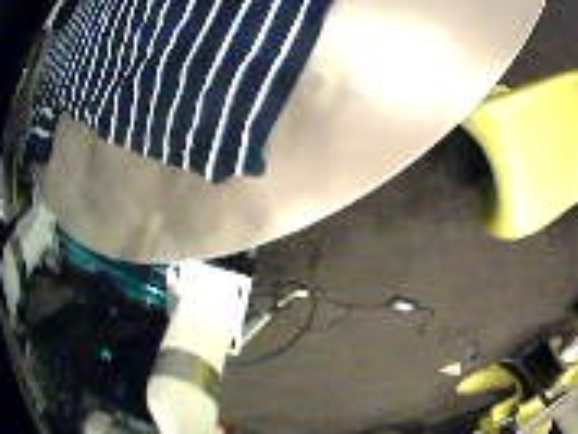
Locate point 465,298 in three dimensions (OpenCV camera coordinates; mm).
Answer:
(1033, 530, 1195)

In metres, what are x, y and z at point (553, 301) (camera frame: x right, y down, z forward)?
(2.096, 0.765, 1.134)

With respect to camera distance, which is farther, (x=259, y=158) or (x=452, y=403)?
(x=452, y=403)

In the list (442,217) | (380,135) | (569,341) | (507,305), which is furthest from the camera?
(569,341)

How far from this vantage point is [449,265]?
111.4cm

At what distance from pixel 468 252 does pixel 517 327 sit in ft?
3.805

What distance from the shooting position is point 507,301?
117.5 centimetres

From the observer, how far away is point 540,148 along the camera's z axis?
42.0 centimetres

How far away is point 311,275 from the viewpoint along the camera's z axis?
1.230 meters

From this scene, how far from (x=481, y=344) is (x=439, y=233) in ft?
4.120

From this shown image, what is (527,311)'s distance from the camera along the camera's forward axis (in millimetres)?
1198

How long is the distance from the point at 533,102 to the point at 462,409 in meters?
3.294

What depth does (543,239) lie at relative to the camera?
3.094 feet

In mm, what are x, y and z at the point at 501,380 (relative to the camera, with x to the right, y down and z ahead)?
(1714, 1588, 1369)

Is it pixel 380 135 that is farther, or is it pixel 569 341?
pixel 569 341

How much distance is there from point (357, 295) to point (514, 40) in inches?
49.99

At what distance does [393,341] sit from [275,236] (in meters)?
1.485

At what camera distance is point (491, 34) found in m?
0.167

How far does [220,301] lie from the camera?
0.411 m

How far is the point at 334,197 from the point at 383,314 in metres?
1.274

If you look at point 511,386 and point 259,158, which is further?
point 511,386

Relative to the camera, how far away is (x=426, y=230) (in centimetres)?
104.9

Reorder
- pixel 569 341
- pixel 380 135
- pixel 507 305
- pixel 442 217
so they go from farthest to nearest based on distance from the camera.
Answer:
pixel 569 341 > pixel 507 305 > pixel 442 217 > pixel 380 135
